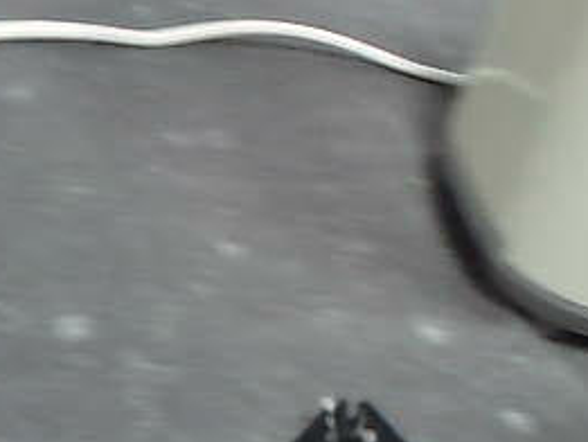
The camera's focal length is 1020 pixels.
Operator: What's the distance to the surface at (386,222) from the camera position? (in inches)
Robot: 16.3 inches
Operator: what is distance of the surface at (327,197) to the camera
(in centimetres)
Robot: 42.1 centimetres
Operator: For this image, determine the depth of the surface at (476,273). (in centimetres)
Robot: 39.8 centimetres
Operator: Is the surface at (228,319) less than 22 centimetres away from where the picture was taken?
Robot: no
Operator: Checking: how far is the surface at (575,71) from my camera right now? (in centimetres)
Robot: 33.7 centimetres
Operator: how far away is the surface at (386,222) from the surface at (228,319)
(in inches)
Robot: 4.0 inches
